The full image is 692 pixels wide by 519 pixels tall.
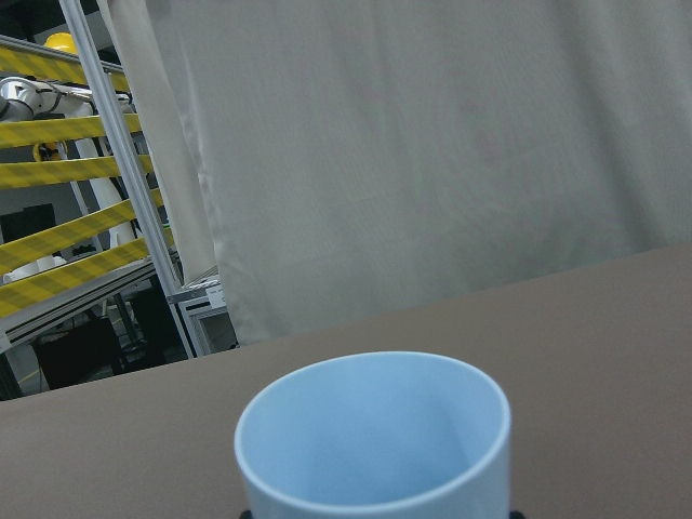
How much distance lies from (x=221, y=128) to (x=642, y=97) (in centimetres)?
82.1

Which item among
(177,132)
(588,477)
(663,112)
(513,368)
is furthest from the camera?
(177,132)

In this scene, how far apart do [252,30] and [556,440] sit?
989 millimetres

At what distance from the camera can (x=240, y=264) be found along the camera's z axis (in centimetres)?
112.0

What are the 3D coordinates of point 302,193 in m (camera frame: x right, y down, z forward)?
(-0.094, -0.147, 1.065)

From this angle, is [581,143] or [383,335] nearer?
[383,335]

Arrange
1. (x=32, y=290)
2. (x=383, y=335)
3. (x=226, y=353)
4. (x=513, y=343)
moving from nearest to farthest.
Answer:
(x=513, y=343) < (x=383, y=335) < (x=226, y=353) < (x=32, y=290)

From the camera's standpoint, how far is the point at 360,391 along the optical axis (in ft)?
0.617

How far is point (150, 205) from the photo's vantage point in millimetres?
1178

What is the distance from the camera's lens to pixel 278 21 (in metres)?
0.999

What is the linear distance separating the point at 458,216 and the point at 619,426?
0.822 meters

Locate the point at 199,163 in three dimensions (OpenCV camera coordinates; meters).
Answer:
(-0.320, -0.215, 1.093)

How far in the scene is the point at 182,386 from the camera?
0.467 metres

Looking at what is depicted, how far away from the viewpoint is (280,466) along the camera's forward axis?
0.167 metres

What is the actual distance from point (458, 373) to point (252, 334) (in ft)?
3.325

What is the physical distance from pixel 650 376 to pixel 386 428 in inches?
6.77

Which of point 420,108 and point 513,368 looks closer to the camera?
point 513,368

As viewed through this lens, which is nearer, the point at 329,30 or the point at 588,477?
the point at 588,477

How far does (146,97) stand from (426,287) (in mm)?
806

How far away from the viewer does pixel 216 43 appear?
1.028 metres

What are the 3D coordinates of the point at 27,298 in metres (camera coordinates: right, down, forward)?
(-1.008, 0.115, 1.585)

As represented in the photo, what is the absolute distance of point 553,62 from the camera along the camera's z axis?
3.099 feet

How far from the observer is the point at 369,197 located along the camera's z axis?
1.050m
